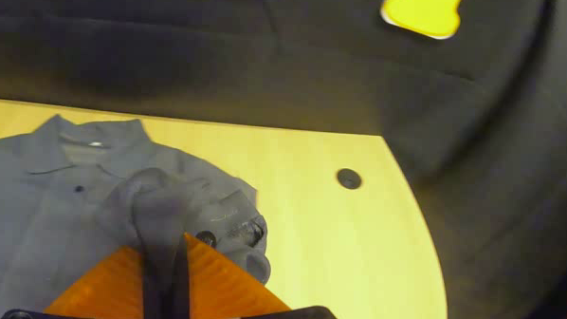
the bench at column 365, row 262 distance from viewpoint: 354 millimetres
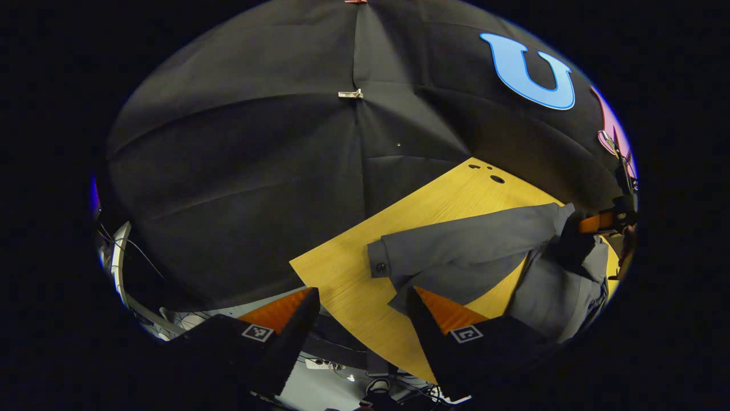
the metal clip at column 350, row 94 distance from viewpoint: 516 millimetres
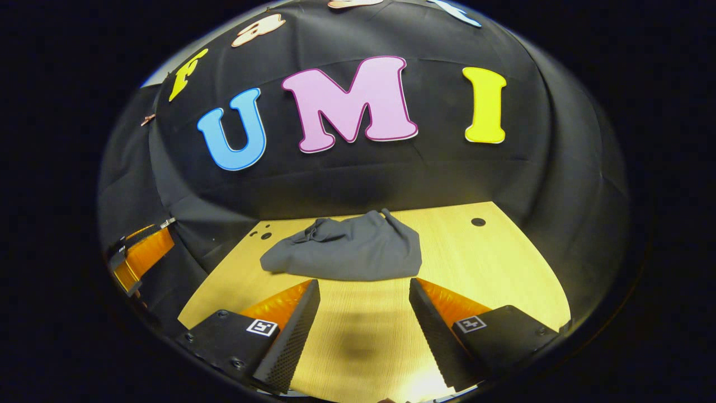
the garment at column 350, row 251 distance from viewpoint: 515 millimetres
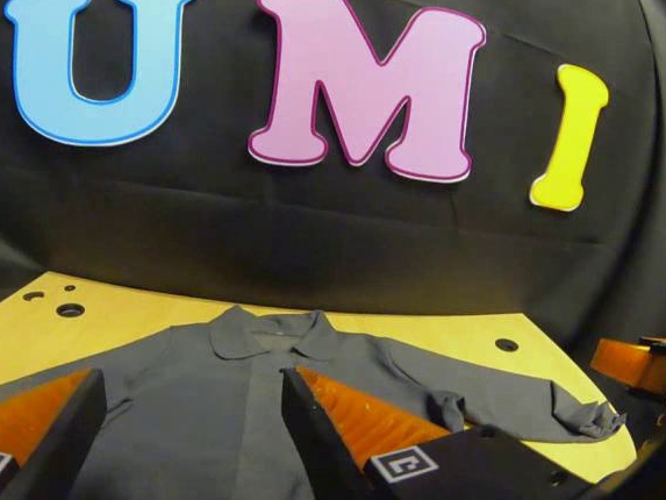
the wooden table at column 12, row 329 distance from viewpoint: 416 millimetres
